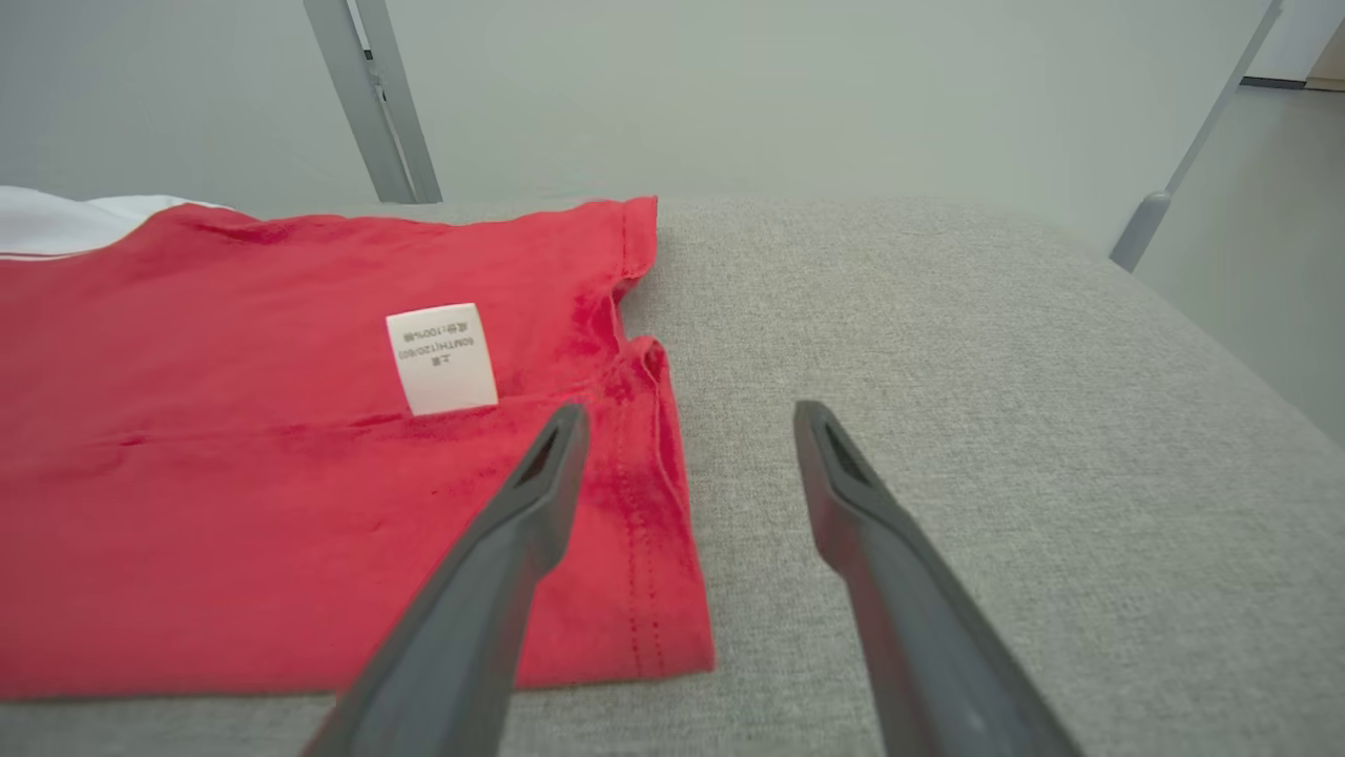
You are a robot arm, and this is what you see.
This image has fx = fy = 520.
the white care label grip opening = 0.03 m
